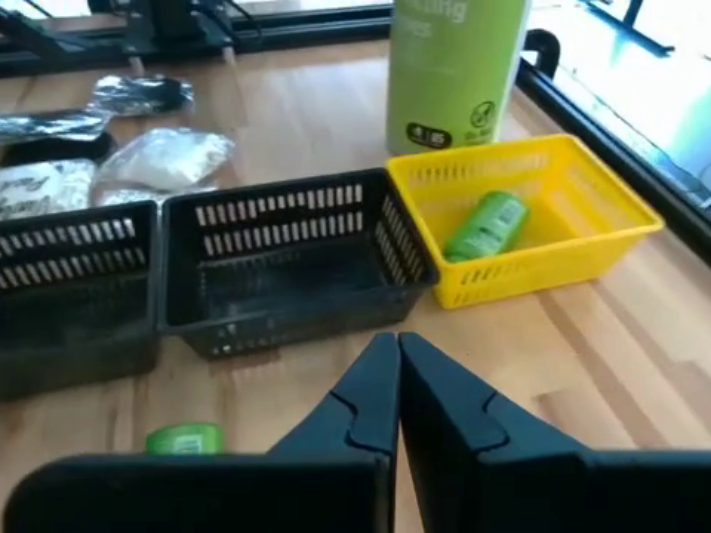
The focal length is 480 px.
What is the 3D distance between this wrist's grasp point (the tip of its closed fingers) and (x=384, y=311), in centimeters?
18.3

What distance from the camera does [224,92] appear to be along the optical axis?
0.529 meters

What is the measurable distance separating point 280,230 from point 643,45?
10.651 ft

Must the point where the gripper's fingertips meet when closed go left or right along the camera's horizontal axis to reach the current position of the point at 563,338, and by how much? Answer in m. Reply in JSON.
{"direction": "right", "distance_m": 0.122}

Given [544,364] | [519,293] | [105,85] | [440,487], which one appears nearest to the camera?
[440,487]

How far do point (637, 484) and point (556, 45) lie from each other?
0.640 m

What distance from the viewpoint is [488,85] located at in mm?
371

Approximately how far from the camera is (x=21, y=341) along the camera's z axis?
299 mm

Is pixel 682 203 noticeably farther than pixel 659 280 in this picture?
Yes

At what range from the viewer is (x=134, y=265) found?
0.331 m

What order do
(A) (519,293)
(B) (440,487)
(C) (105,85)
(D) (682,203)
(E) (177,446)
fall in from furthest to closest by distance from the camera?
1. (C) (105,85)
2. (D) (682,203)
3. (A) (519,293)
4. (E) (177,446)
5. (B) (440,487)

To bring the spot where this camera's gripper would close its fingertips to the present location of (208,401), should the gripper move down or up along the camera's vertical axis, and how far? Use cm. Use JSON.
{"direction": "down", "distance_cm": 5.9}

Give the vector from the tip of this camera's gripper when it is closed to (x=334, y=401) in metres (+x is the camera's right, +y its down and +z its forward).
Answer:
(-0.014, 0.001, -0.037)

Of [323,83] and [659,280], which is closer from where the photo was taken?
[659,280]

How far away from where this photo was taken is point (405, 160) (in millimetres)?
343

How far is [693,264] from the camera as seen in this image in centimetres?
35.6

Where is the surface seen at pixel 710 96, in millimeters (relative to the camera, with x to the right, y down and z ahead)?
(1752, -838, 2357)

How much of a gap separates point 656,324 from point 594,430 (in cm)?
9.8

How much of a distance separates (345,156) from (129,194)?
0.188m

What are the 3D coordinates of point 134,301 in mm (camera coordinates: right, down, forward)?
(-147, 23, 321)

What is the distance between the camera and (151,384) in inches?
11.16

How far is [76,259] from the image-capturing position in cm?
31.9

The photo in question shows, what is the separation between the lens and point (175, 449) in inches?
9.09

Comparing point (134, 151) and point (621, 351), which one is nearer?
point (621, 351)

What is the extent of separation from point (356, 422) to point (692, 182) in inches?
88.63

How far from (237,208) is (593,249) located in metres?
0.232

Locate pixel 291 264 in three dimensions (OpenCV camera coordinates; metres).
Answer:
(-0.046, -0.002, 0.348)
